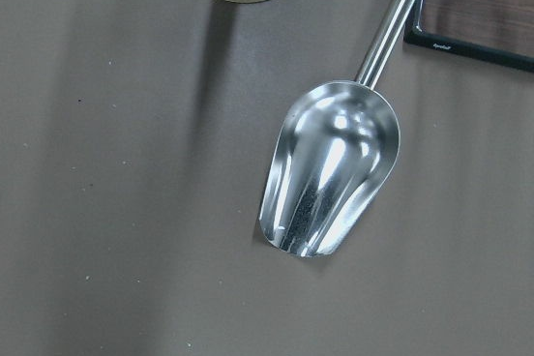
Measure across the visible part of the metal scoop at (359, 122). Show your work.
Actual size ≈ 8.9 cm
Opposite edges: (295, 103), (399, 134)
Apparent size = √((399 − 295)² + (134 − 103)²) = 109 px
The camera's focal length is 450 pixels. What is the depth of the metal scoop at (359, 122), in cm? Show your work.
Distance from the camera = focal length × actual size ÷ apparent size = 450 × 8.9 ÷ 109 = 36.7 cm
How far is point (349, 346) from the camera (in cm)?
38.9
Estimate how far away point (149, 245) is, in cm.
38.7
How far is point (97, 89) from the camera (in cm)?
39.8
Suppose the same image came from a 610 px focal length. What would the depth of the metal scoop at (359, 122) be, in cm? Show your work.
Distance from the camera = focal length × actual size ÷ apparent size = 610 × 8.9 ÷ 109 = 49.8 cm
